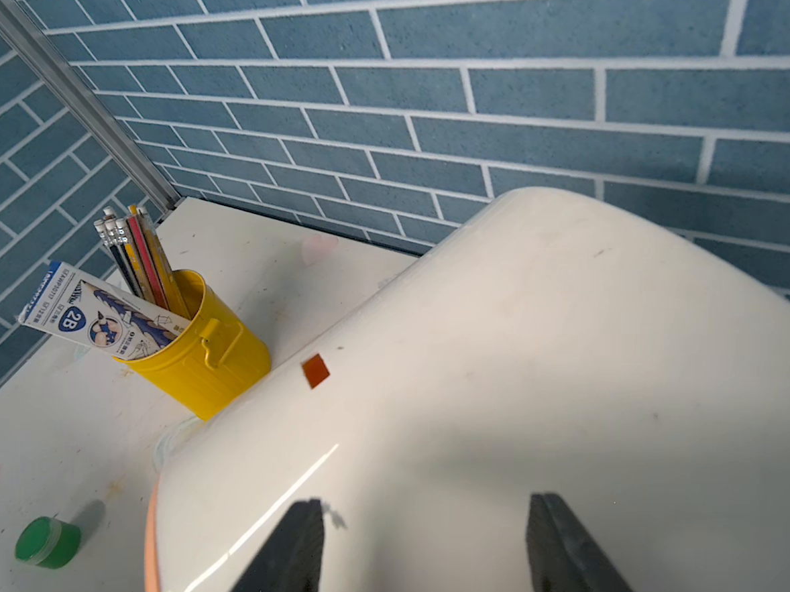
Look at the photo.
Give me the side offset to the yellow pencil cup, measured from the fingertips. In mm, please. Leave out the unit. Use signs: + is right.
-178
